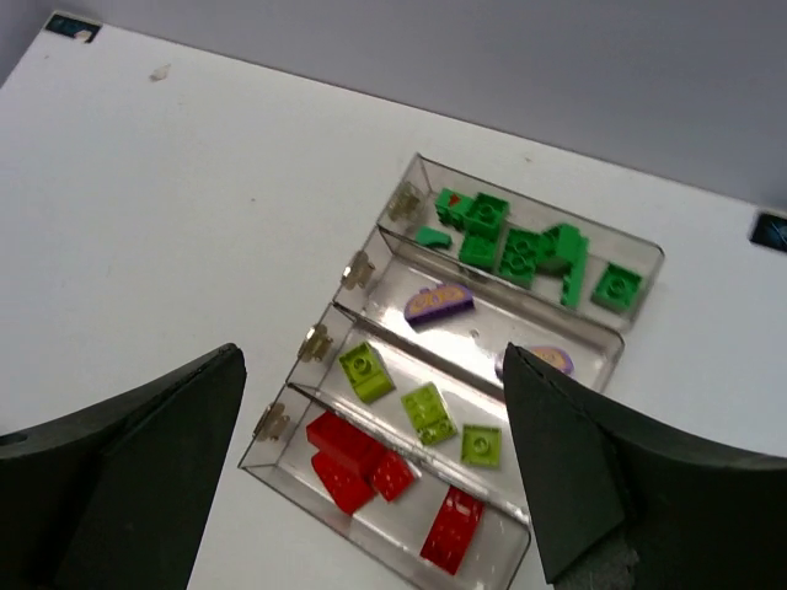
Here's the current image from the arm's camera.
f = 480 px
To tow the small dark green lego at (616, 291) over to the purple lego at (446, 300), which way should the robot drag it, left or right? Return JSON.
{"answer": "left"}

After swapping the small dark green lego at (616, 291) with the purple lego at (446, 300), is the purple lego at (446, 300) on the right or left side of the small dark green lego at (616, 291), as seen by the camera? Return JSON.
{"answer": "right"}

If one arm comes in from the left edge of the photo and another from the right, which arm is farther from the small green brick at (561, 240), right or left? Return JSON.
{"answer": "left"}

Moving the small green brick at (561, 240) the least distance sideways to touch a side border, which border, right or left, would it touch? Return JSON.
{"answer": "right"}

